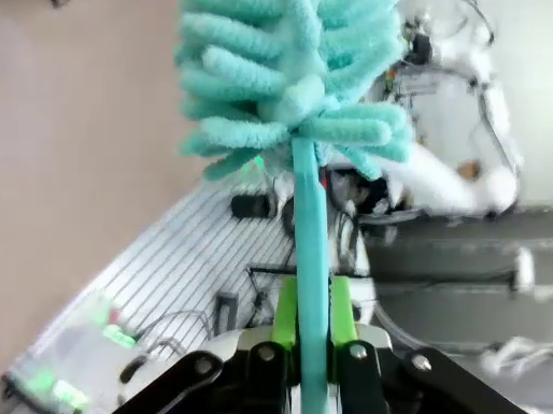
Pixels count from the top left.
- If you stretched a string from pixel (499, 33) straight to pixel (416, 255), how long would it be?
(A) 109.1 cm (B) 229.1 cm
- B
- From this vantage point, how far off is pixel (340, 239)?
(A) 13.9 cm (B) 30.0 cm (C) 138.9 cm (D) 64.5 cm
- C
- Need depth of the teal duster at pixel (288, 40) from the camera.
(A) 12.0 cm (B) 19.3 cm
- A
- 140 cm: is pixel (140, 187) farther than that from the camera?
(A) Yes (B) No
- B
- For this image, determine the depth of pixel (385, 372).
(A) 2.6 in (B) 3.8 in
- B
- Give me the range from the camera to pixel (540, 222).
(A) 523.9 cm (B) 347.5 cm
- B
